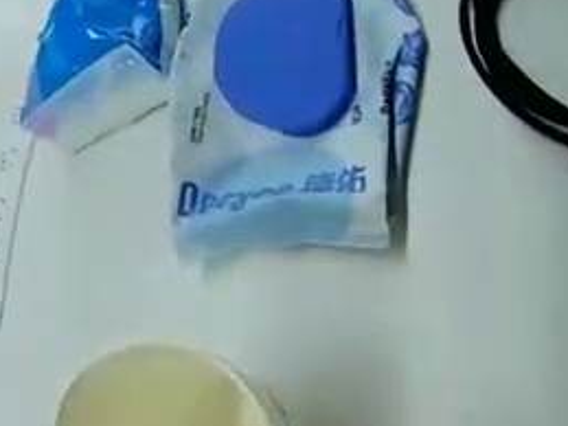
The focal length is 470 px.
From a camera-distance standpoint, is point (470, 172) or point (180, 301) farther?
point (180, 301)

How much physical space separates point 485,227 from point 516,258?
19mm

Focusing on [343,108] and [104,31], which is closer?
[343,108]

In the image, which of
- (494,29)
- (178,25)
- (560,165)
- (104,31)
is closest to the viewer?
(560,165)

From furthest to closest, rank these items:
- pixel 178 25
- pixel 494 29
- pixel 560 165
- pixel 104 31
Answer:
pixel 178 25 > pixel 104 31 > pixel 494 29 > pixel 560 165

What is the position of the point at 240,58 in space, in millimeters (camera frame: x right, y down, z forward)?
(-24, -84, 241)

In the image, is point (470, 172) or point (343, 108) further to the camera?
point (343, 108)

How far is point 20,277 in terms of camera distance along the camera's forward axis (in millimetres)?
291

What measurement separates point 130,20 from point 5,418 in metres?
0.286

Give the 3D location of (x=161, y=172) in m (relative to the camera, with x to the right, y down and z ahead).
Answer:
(-0.071, -0.024, 0.263)

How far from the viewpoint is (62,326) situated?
0.263 m

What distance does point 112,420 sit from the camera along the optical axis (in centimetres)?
12.6

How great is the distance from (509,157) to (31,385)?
0.313 m

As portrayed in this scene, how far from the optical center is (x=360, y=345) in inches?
7.61

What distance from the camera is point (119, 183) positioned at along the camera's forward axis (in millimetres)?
273

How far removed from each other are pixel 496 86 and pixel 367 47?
2.80 inches

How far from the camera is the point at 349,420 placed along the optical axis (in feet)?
0.608

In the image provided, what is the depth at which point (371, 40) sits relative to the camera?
228mm

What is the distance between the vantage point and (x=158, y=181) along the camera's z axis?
0.262m

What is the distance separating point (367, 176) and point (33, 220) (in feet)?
0.795

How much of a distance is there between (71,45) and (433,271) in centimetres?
23.5

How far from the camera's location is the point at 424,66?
216 millimetres

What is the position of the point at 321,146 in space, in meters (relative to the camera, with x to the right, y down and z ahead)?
(0.017, -0.031, 0.216)
